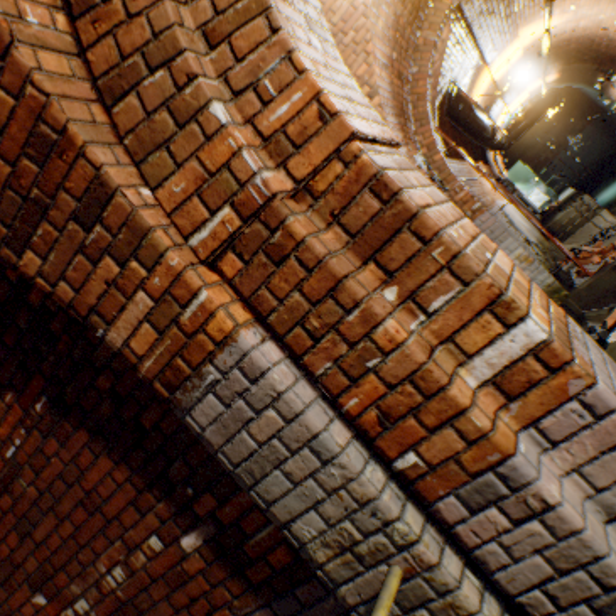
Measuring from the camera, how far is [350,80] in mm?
2406

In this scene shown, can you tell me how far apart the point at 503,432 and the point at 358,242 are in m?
0.78

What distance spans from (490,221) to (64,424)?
666cm

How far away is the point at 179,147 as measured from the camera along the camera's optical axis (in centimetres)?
190

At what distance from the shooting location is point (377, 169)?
186cm

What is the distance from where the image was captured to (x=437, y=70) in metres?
9.66

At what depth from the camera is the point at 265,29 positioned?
6.13 ft

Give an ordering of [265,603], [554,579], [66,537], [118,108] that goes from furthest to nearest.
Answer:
1. [66,537]
2. [265,603]
3. [118,108]
4. [554,579]

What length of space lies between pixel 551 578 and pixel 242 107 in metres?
1.85

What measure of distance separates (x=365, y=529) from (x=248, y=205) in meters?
1.18

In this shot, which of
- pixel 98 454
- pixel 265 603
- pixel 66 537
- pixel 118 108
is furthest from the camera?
pixel 66 537

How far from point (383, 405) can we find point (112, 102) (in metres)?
1.48

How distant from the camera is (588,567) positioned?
1741mm

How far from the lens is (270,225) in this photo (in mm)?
1870

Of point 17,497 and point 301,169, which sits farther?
point 17,497

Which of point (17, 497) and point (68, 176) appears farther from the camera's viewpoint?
point (17, 497)

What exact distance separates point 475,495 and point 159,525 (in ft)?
4.91

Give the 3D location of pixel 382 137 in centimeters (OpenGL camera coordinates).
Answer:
(28, 67, -219)

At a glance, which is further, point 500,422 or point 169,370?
point 169,370

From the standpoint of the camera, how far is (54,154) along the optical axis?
1866mm

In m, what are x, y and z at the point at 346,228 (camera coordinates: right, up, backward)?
(0.12, 0.28, -1.94)

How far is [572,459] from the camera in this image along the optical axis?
1845 millimetres

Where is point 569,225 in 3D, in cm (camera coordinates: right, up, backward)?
(668, 215, -1521)
